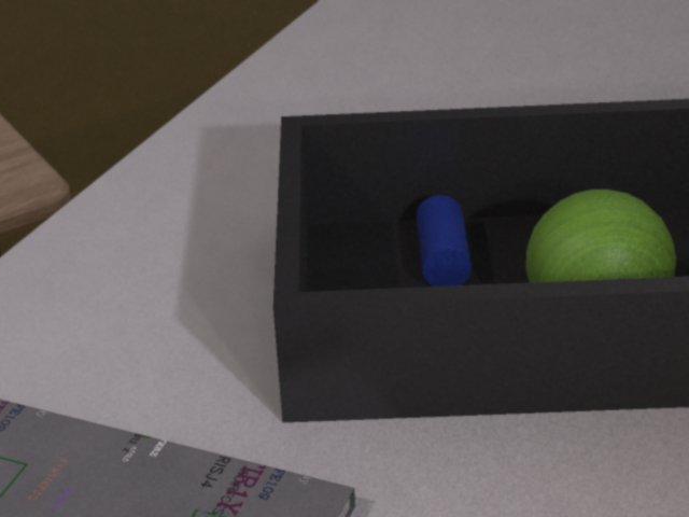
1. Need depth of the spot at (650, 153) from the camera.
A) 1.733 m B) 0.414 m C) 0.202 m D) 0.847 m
D
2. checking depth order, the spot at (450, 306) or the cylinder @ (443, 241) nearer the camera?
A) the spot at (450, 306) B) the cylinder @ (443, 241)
A
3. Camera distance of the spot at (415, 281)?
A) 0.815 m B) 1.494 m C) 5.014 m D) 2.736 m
A
